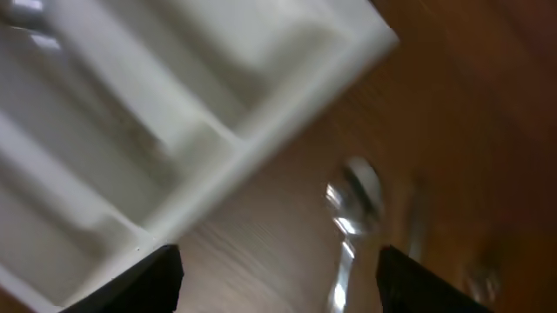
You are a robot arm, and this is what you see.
the metal utensil at (352,195) approach-axis distance ahead of gripper: 14.5cm
the metal utensil at (352,195) horizontal side vs hand: right
